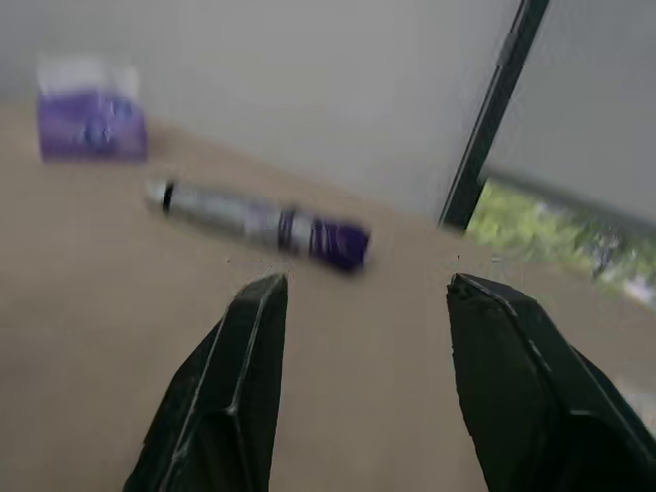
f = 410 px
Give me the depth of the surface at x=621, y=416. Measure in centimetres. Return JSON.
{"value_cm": 5.9}
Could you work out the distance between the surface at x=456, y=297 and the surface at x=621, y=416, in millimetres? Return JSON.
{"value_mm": 43}
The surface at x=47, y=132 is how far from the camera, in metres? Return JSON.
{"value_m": 0.427}
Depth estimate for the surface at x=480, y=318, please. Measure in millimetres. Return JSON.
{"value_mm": 82}
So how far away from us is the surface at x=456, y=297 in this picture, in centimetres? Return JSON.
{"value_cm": 9.8}
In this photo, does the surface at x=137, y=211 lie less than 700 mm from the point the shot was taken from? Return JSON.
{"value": true}
